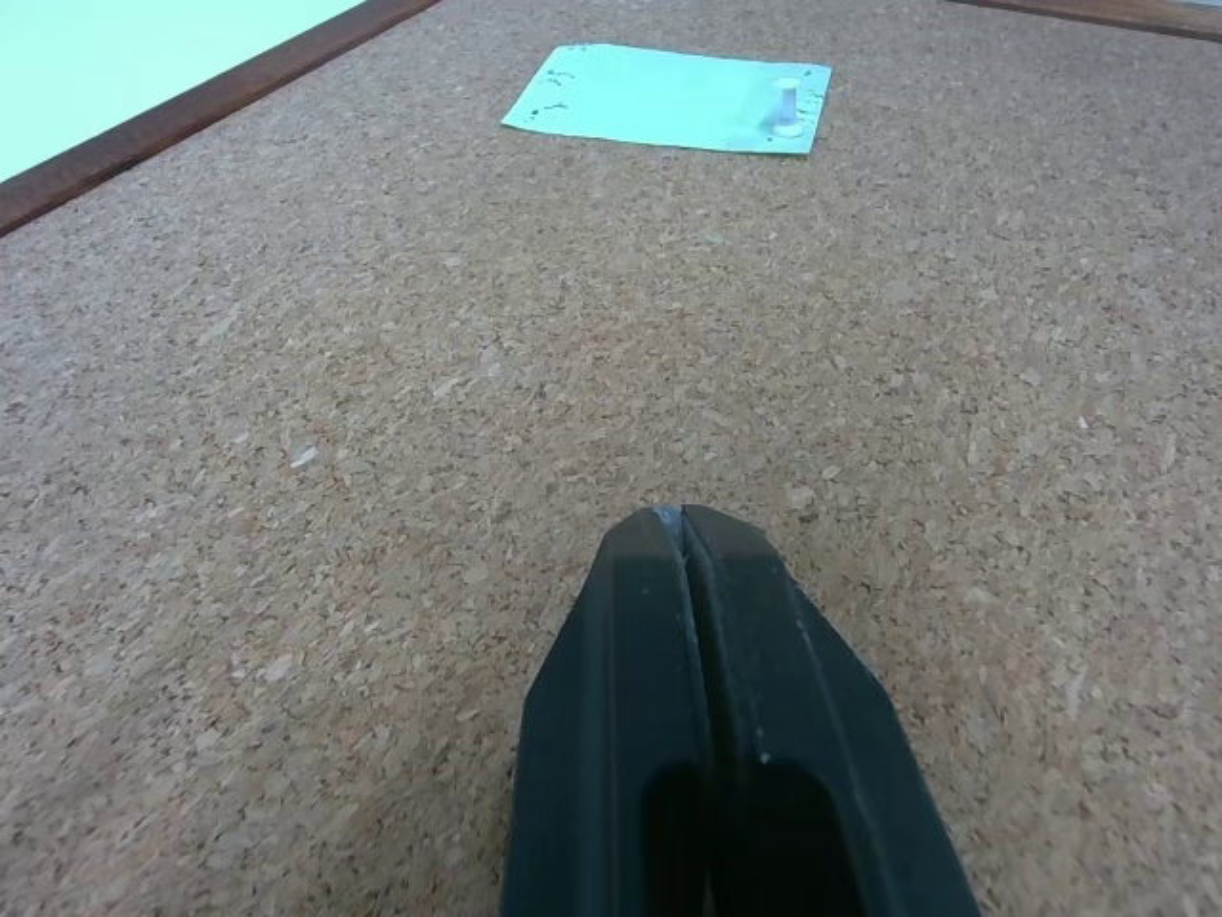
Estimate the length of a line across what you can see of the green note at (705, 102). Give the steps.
Real span ≈ 7.6 cm
Edge pixels: (527, 85), (820, 113)
Span in pixels = √((820 − 527)² + (113 − 85)²) = 294 px
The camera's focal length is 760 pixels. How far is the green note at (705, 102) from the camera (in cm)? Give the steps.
Depth = focal length × real span ÷ span in pixels = 760 × 7.6 ÷ 294 = 19.6 cm
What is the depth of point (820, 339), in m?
0.131
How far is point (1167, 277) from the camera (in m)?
0.138
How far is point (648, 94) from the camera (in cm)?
19.1
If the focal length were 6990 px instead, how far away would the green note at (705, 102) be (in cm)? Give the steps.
Depth = focal length × real span ÷ span in pixels = 6990 × 7.6 ÷ 294 = 180.7 cm
